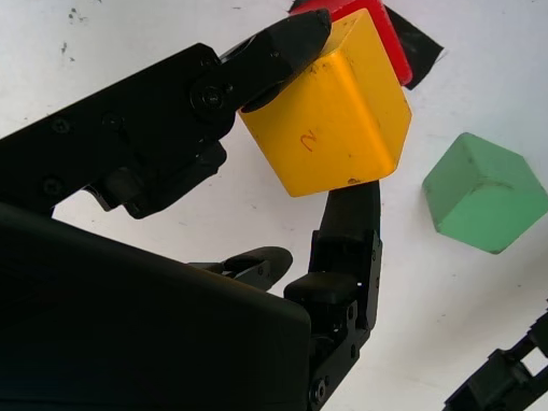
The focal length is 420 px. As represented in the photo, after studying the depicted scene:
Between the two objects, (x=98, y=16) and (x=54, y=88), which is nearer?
(x=98, y=16)

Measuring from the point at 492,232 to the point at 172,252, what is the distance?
0.250m

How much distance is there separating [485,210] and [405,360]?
0.252m

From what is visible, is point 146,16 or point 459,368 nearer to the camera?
point 146,16

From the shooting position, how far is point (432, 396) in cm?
47.5

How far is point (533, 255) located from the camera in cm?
32.4

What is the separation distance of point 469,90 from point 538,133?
55mm

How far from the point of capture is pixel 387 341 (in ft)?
1.376

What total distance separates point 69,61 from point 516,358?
318mm

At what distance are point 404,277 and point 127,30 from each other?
0.911 feet

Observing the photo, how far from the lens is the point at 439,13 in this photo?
0.223 m

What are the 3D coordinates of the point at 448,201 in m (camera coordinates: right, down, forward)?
(0.104, -0.002, 0.252)

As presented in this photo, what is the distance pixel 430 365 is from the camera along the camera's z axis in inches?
17.21

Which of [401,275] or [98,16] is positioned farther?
[401,275]

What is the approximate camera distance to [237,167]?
0.303m

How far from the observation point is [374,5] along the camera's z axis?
7.00 inches

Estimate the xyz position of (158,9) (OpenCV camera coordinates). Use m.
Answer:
(-0.065, -0.112, 0.239)

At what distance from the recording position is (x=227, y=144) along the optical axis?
0.293 metres

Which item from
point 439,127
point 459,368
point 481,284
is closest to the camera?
point 439,127

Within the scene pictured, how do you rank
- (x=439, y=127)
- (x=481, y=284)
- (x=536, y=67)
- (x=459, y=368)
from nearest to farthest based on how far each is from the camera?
(x=536, y=67), (x=439, y=127), (x=481, y=284), (x=459, y=368)

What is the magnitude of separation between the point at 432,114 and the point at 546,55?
6.6 cm

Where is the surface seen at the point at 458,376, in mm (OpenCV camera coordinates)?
(194, 180, 443)

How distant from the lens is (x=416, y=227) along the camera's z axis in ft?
1.051
